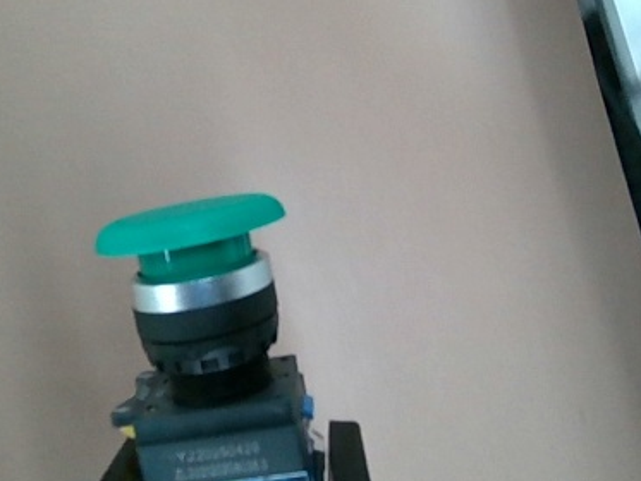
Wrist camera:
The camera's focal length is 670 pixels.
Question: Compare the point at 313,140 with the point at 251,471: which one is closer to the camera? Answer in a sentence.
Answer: Looking at the point at 313,140 and the point at 251,471, what sits nearer the lens is the point at 251,471.

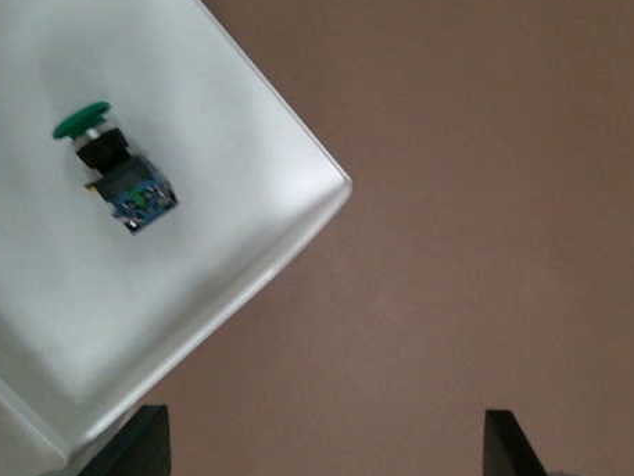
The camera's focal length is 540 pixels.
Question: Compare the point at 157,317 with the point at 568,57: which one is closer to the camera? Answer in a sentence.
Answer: Looking at the point at 157,317 and the point at 568,57, what sits nearer the lens is the point at 157,317.

